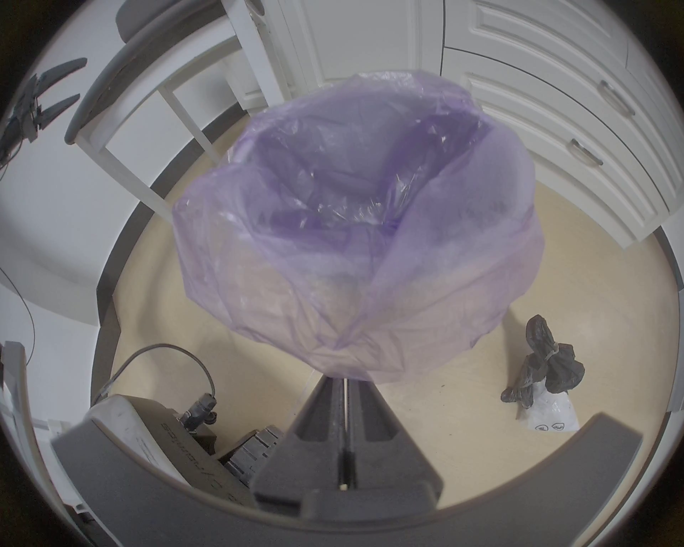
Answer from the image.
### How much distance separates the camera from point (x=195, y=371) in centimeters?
31.5 centimeters.

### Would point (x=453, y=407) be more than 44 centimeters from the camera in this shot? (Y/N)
N.

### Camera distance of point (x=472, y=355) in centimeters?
24.8 centimeters.

